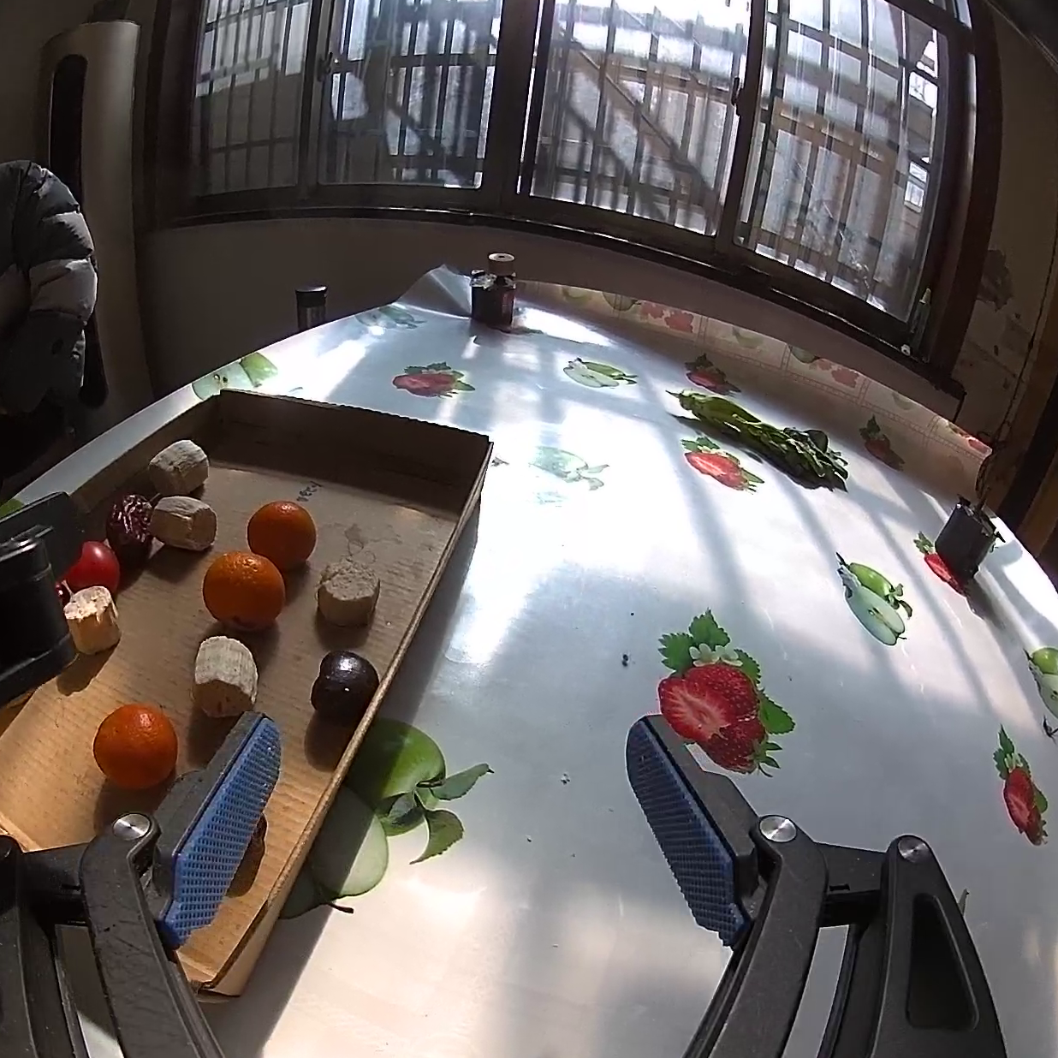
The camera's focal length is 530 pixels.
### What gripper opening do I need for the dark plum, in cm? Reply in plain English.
I'd estimate 2.1cm.

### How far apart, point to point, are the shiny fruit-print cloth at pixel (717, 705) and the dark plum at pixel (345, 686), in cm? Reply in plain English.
Estimated: 16.4cm.

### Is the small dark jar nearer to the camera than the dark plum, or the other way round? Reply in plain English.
It's the dark plum.

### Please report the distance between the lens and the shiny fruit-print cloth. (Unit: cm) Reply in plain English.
21.4cm.

